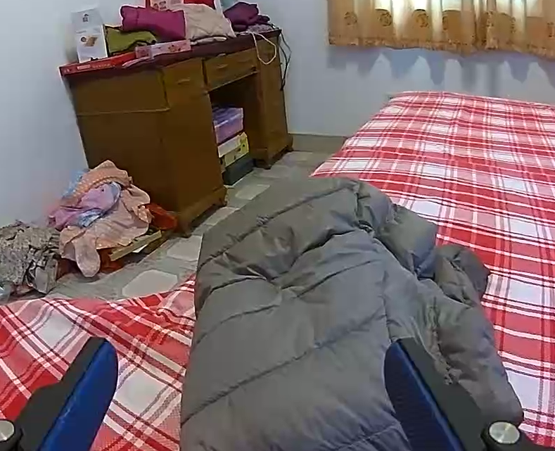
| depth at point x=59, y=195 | 183 centimetres. |
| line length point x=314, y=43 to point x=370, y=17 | 38 centimetres. |
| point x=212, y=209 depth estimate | 205 centimetres. |
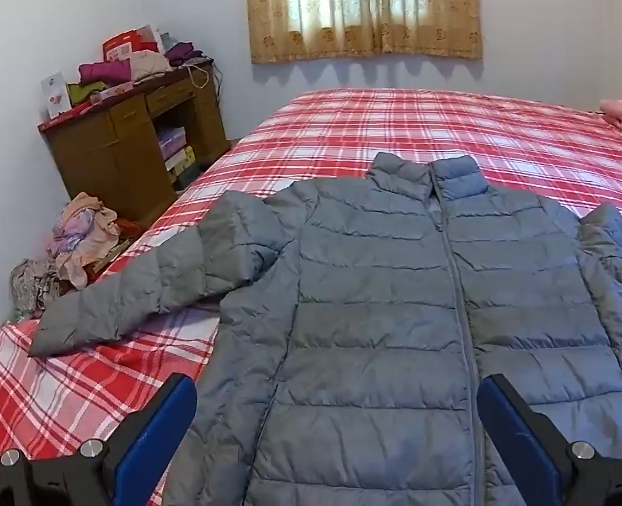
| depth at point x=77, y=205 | 148 centimetres. |
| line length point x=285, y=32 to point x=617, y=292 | 225 centimetres. |
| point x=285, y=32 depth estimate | 189 centimetres. |
